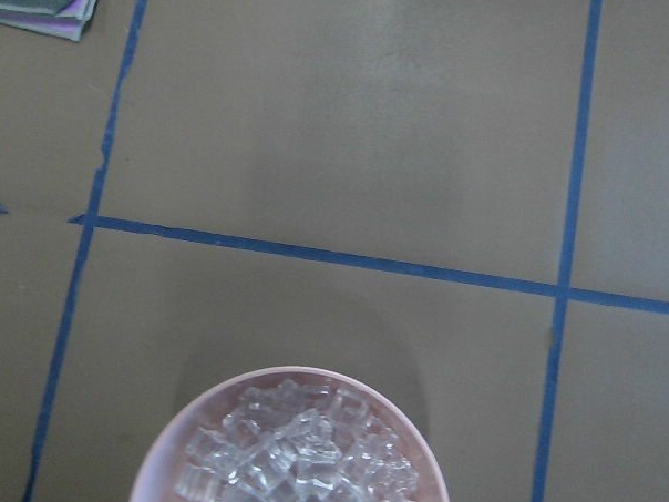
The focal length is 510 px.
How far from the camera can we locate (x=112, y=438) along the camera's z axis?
418 mm

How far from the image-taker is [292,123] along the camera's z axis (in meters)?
0.446

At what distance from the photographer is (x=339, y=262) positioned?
1.411ft

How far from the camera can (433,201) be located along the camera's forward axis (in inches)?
17.10

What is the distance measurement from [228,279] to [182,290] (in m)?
0.040

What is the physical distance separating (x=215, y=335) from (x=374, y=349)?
13.3 centimetres

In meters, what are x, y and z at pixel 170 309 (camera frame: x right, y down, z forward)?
(-0.138, 0.049, 0.429)

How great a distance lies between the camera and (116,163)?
17.53 inches

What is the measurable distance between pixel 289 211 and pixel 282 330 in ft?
0.331

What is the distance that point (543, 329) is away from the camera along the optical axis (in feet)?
1.376

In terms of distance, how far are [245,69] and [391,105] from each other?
0.133 metres

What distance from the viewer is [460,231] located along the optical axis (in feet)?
1.413

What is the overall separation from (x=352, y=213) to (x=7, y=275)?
11.82 inches

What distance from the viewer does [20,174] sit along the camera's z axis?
1.465 feet

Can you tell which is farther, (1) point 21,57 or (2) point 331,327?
(1) point 21,57

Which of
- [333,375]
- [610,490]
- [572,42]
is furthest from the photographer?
[572,42]

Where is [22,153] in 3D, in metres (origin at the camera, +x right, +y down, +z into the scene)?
(-0.274, -0.086, 0.449)

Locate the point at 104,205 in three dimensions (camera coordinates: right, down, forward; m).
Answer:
(-0.198, -0.039, 0.441)

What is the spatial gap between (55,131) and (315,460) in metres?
0.355

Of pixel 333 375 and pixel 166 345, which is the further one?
pixel 166 345

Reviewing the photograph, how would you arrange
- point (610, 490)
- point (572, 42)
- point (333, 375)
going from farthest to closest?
1. point (572, 42)
2. point (610, 490)
3. point (333, 375)

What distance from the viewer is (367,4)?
45.7cm

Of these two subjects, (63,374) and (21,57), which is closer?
(63,374)
